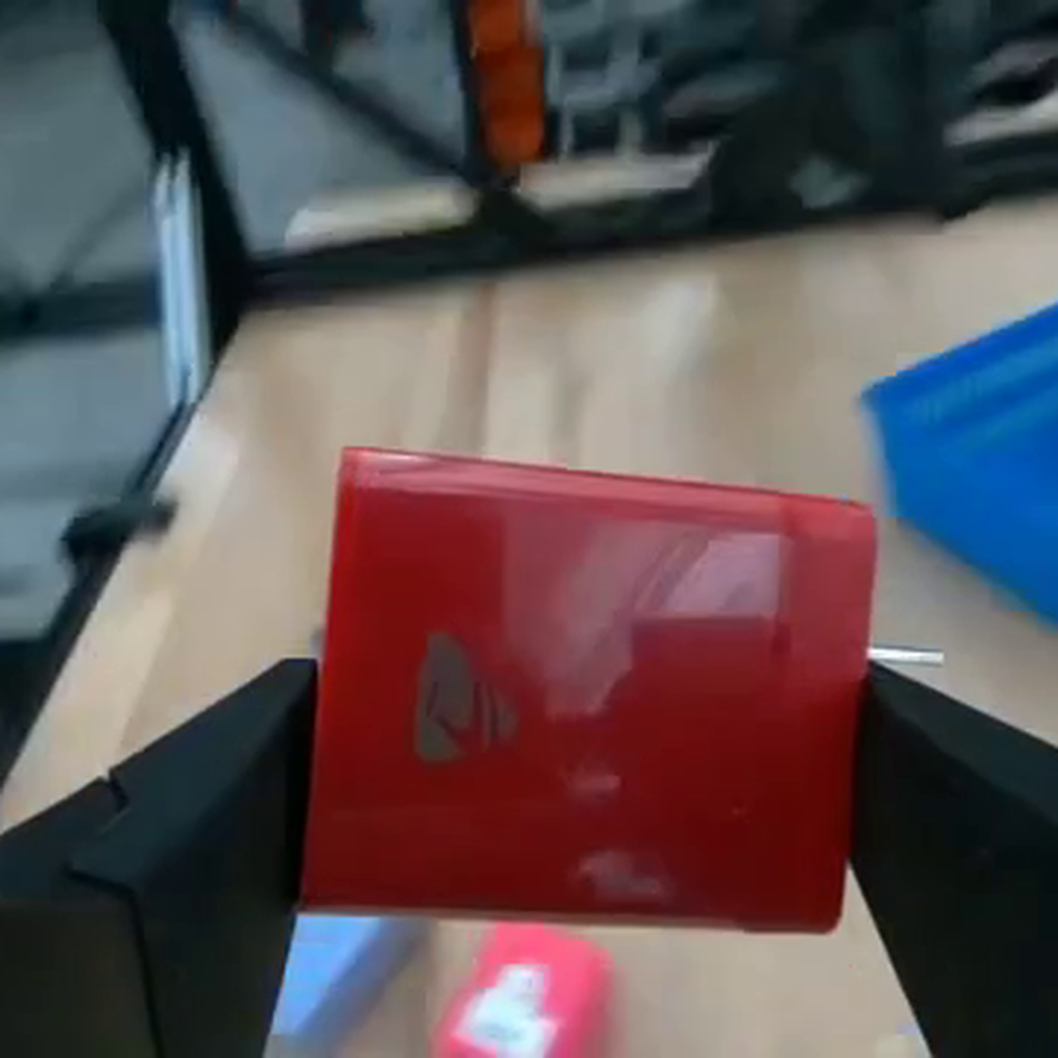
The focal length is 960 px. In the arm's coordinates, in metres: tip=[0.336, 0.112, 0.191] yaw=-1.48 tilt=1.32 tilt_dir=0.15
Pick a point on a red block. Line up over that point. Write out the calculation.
Red block: at (580, 692)
Going straight down, the gripper lands at: (569, 695)
Error right in the picture ≈ 0.002 m
Error up in the picture ≈ -0.013 m
Picture right, in the arm's axes = (cos(yaw), sin(yaw)) = (cos(-1.48), sin(-1.48)) = (0.091, -0.996)
Picture up, in the arm's axes = (-sin(yaw), cos(yaw)) = (0.996, 0.091)
Move = error right × picture right + error up × picture up = 0.002 × (0.091, -0.996) + (-0.013) × (0.996, 0.091) = (-0.013, -0.003) m
Target = tip + move = (0.336, 0.112) + (-0.013, -0.003) = (0.323, 0.109) m
Distance to move = √((-0.013)² + (-0.003)²) = 0.013 m
Lined up before the move (within 0.02 m)? 0.013 < 0.02, so yes
